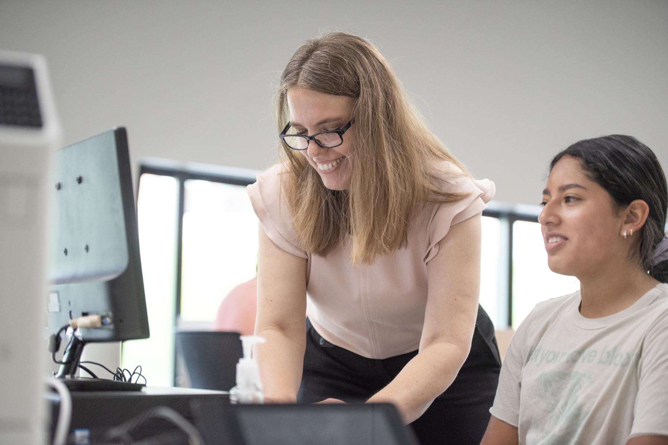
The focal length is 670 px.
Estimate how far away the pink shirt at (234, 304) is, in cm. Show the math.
Edge pixels: (252, 278), (252, 335)
Physical size: about 27.5 cm
Size in pixels = 335 - 278 = 57 px
Depth = focal length * physical size / size in pixels = 670 * 27.5 / 57 = 323.2 cm
